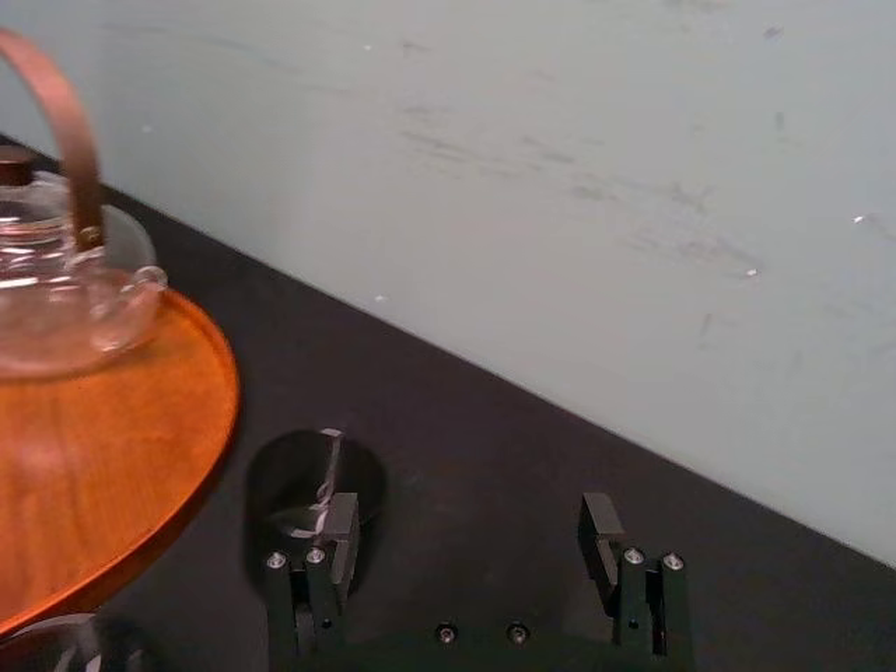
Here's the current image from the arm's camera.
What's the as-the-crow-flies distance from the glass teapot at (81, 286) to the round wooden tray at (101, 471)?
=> 10.9 centimeters
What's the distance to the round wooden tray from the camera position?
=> 29.1 centimeters
